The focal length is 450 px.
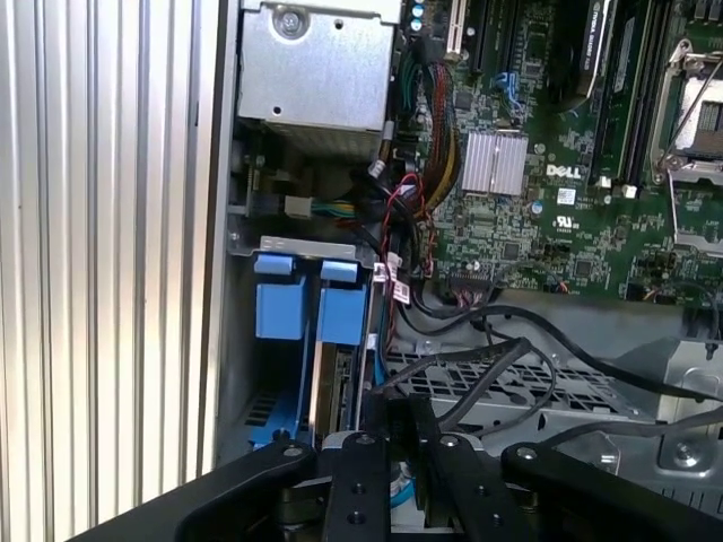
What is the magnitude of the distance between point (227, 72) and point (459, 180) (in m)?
0.20

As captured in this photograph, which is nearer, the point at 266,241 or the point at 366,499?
the point at 366,499

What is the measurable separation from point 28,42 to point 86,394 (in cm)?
28.3

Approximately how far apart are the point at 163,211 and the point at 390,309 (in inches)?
8.10

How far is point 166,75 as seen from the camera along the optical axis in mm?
344

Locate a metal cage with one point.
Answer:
(531, 390)

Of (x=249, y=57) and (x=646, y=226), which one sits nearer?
(x=249, y=57)

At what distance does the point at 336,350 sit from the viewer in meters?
0.22

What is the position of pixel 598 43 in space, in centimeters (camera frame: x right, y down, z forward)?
(13.7, -13.5, 25.5)

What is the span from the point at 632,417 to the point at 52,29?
0.49 meters

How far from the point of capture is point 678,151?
1.072 feet

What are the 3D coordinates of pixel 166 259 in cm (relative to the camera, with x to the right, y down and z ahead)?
(-15.9, -1.5, 36.5)

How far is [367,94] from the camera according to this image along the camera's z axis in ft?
0.62

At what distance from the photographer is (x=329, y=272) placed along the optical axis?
20.3cm

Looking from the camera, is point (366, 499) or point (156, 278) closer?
point (366, 499)

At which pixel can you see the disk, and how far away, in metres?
(330, 390), 0.221 metres

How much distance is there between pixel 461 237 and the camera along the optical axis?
33.9 cm

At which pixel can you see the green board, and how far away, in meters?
(542, 216), 0.337 meters

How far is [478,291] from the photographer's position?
1.121 ft

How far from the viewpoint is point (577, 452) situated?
0.26 m
